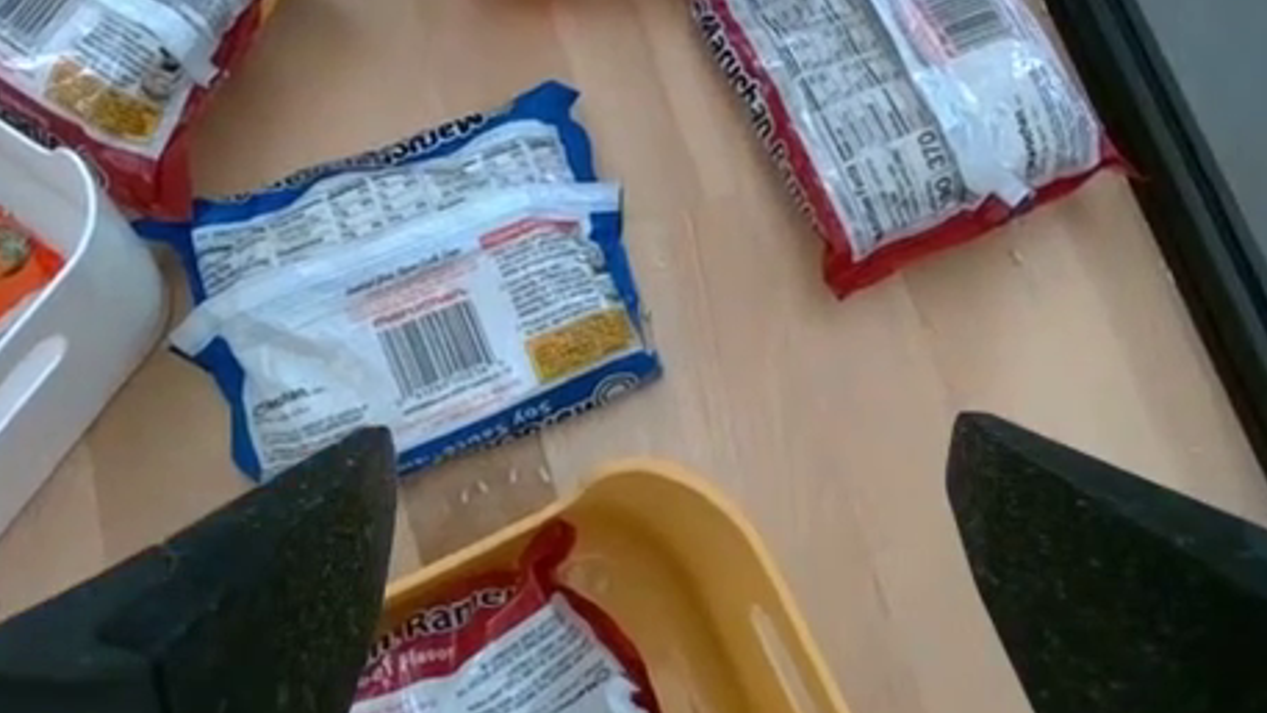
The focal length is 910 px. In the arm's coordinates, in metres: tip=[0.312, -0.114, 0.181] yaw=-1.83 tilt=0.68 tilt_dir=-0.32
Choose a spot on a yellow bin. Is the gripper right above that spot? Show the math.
Yellow bin: pixel (675, 567)
Where the gripper would land: (587, 560)
Offset right in the image ≈ 0.026 m
Offset up in the image ≈ -0.001 m
Image right, in the arm's axes = (cos(yaw), sin(yaw)) = (cos(-1.83), sin(-1.83)) = (-0.256, -0.967)
Image up, in the arm's axes = (-sin(yaw), cos(yaw)) = (0.967, -0.256)
Move = offset right · image right + offset up · image up = 0.026 · (-0.256, -0.967) + (-0.001) · (0.967, -0.256) = (-0.008, -0.025) m
Target = tip + move = (0.312, -0.114) + (-0.008, -0.025) = (0.304, -0.139) m
Distance to move = √((-0.008)² + (-0.025)²) = 0.026 m
Lined up (within 0.02 m)? 0.026 ≥ 0.02, so no
